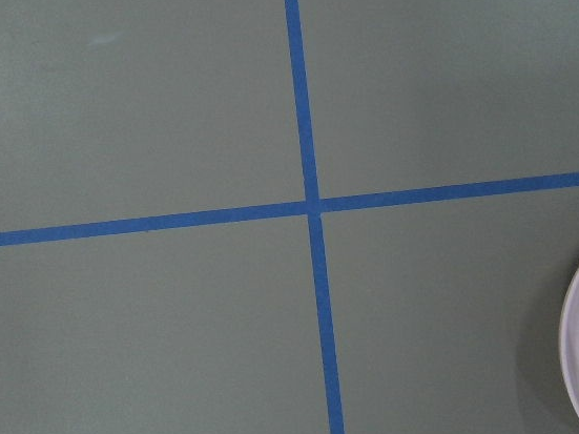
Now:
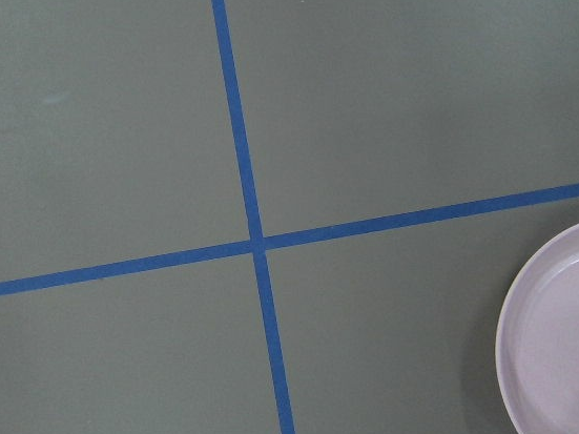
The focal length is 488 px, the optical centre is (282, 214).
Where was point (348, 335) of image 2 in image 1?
[402, 306]
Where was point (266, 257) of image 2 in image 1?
[321, 220]
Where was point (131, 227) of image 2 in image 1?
[181, 179]
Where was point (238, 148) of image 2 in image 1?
[298, 104]
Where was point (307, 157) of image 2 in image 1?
[370, 118]
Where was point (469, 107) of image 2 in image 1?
[543, 78]
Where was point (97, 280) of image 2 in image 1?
[141, 232]
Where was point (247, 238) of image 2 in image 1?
[302, 198]
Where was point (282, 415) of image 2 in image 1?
[328, 384]
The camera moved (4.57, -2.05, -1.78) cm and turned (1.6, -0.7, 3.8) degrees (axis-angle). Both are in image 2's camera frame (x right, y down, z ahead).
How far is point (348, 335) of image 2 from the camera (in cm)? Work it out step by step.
In image 1: (402, 306)
Lens distortion: small
Without the rotation = (402, 306) rotated by (-1.6, 0.7, -3.8) degrees = (415, 312)
Parallax in x = 415 - 348 = 67 px
Pixels from centre = 415 - 282 = 133 px
Depth = (focal length × move right - pixels from centre × move ahead) / parallax = (488 × 4.57 - 133 × (-1.78)) / 67 = (2230.16 - (-236.74)) / 67 = 2466.9 / 67 = 36.8 cm
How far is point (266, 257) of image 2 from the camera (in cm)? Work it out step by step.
In image 1: (321, 220)
Lens distortion: small
Without the rotation = (321, 220) rotated by (-1.6, 0.7, -3.8) degrees = (328, 231)
Parallax in x = 328 - 266 = 62 px
Pixels from centre = 328 - 282 = 46 px
Depth = (focal length × move right - pixels from centre × move ahead) / parallax = (488 × 4.57 - 46 × (-1.78)) / 62 = (2230.16 - (-81.88)) / 62 = 2312.04 / 62 = 37.3 cm
